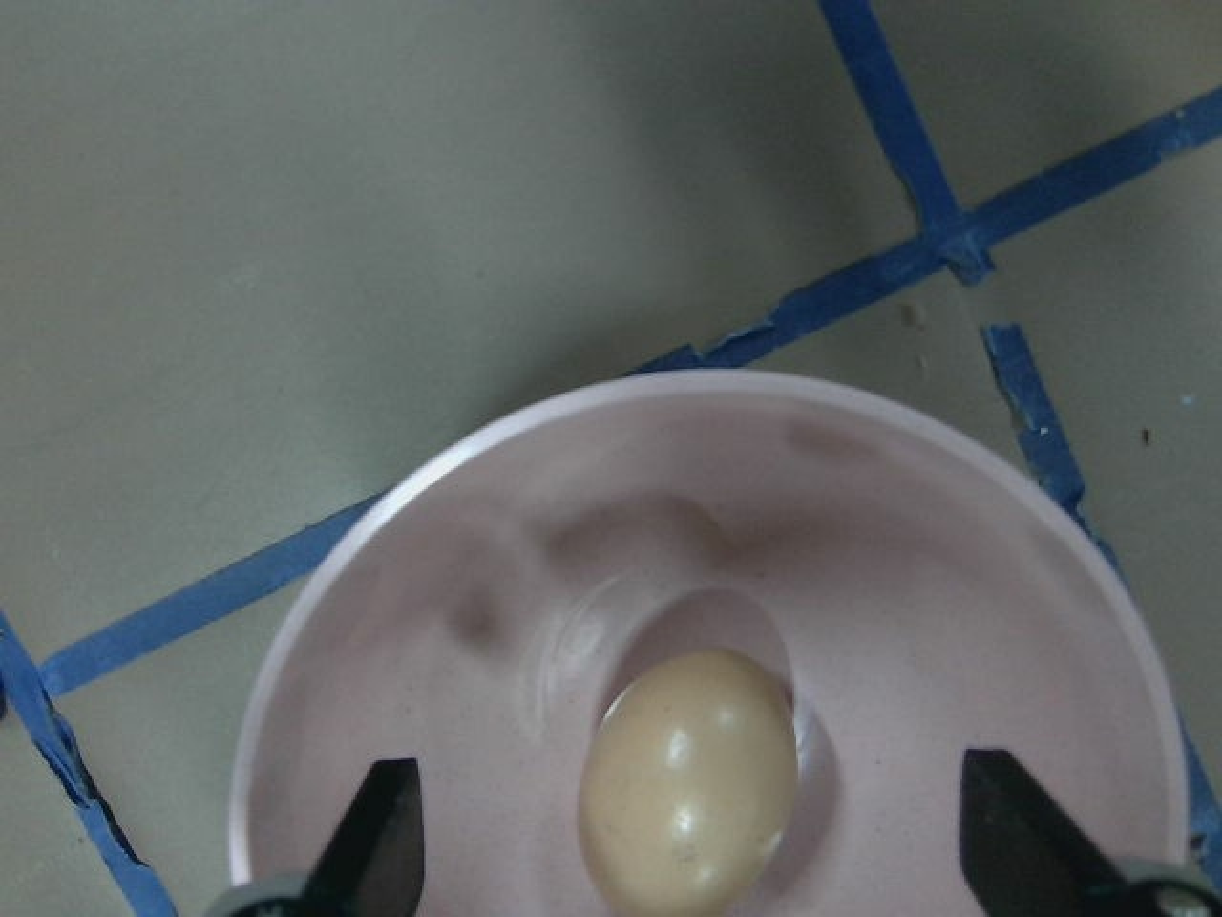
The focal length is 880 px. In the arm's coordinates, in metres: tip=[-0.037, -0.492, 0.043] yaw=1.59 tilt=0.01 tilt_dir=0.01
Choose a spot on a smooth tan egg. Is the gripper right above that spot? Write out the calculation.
Smooth tan egg: at (688, 767)
Spot straight below the gripper: (680, 754)
Gap right in the picture ≈ 0.002 m
Gap up in the picture ≈ -0.002 m
Picture right, in the arm's axes = (cos(yaw), sin(yaw)) = (cos(1.59), sin(1.59)) = (-0.019, 1.000)
Picture up, in the arm's axes = (-sin(yaw), cos(yaw)) = (-1.000, -0.019)
Move = gap right × picture right + gap up × picture up = 0.002 × (-0.019, 1.000) + (-0.002) × (-1.000, -0.019) = (0.002, 0.002) m
Target = tip + move = (-0.037, -0.492) + (0.002, 0.002) = (-0.035, -0.490) m
Distance to move = √(0.002² + 0.002²) = 0.003 m
Lined up (within 0.02 m)? 0.003 < 0.02, so yes
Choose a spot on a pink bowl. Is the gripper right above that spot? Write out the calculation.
Pink bowl: at (442, 554)
Spot straight below the gripper: (680, 754)
Gap right in the picture ≈ -0.044 m
Gap up in the picture ≈ 0.040 m
Picture right, in the arm's axes = (cos(yaw), sin(yaw)) = (cos(1.59), sin(1.59)) = (-0.019, 1.000)
Picture up, in the arm's axes = (-sin(yaw), cos(yaw)) = (-1.000, -0.019)
Move = gap right × picture right + gap up × picture up = -0.044 × (-0.019, 1.000) + 0.040 × (-1.000, -0.019) = (-0.039, -0.045) m
Target = tip + move = (-0.037, -0.492) + (-0.039, -0.045) = (-0.076, -0.537) m
Distance to move = √((-0.039)² + (-0.045)²) = 0.060 m
Lined up (within 0.02 m)? 0.060 ≥ 0.02, so no
